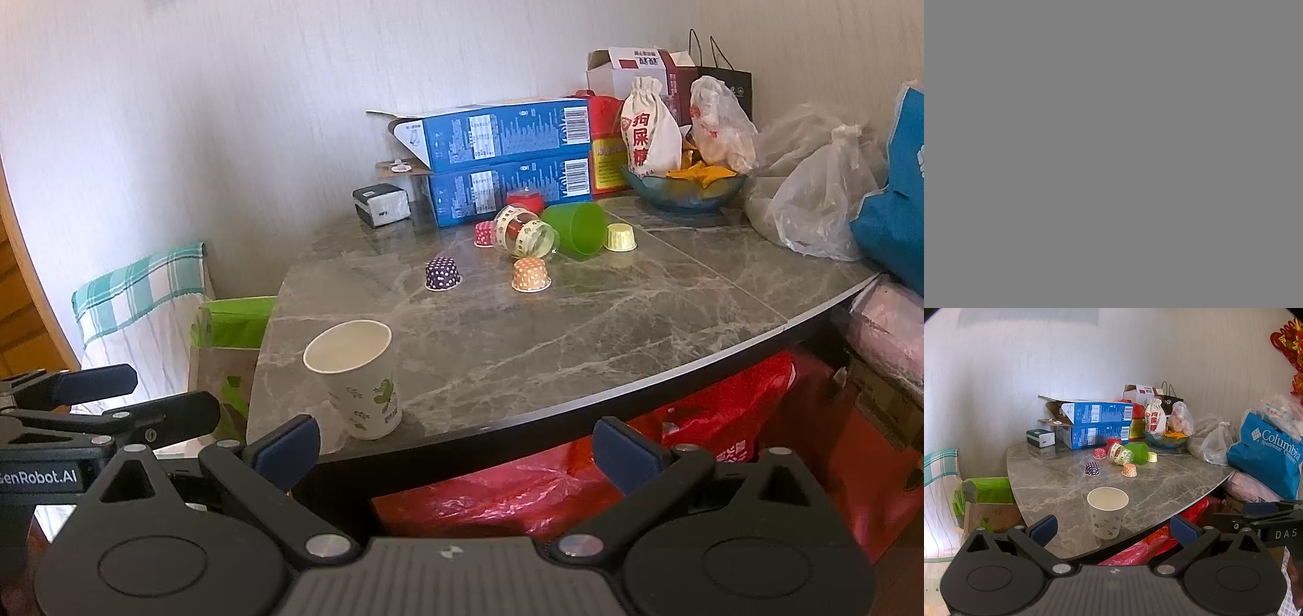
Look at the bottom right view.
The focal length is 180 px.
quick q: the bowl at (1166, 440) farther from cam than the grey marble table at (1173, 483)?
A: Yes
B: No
A
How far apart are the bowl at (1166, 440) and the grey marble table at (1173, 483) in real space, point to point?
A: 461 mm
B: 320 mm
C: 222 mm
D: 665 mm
B
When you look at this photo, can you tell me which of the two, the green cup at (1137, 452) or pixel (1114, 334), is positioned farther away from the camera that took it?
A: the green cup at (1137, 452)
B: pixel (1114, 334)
B
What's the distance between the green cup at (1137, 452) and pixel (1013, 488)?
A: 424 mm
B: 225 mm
A
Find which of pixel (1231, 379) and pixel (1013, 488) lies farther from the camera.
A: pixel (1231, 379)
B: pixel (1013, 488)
A
